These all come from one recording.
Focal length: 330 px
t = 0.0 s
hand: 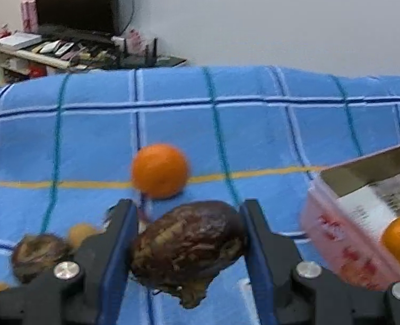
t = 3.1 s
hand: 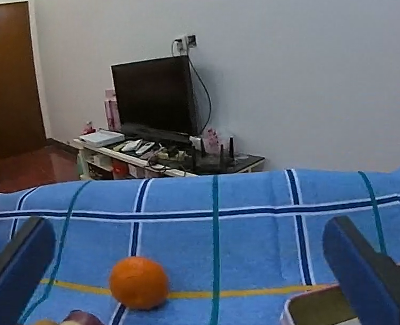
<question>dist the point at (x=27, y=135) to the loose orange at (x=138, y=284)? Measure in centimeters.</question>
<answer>450.1</answer>
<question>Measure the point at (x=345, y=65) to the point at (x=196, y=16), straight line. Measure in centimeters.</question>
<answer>91.4</answer>
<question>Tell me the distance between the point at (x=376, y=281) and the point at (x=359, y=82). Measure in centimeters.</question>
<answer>128.0</answer>
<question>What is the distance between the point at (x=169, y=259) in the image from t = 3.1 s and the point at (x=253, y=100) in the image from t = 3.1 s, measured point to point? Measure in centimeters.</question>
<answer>138.3</answer>
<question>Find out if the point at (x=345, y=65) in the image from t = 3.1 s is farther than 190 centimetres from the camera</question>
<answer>Nope</answer>
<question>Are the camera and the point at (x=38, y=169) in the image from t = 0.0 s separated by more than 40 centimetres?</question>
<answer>Nope</answer>
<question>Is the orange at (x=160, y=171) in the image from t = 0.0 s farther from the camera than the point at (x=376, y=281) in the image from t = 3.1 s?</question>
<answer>Yep</answer>
